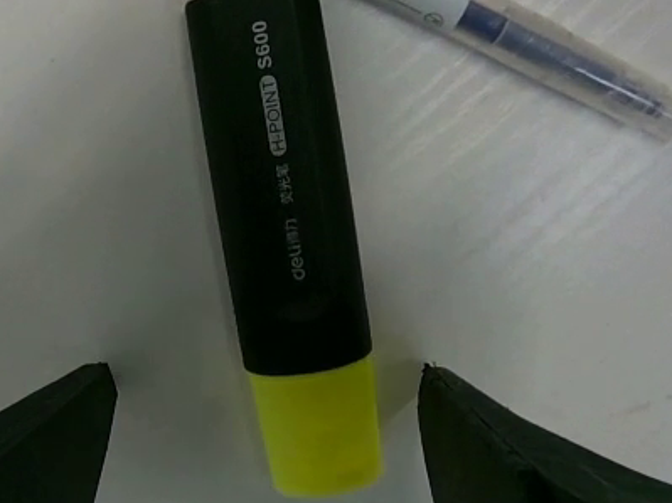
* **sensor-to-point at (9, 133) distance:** 12.9 cm
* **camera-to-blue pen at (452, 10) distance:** 12.8 cm
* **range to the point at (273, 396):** 13.6 cm
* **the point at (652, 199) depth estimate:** 14.6 cm
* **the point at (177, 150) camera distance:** 13.3 cm
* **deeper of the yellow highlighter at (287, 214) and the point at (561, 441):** the yellow highlighter at (287, 214)
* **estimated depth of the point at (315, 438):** 13.8 cm
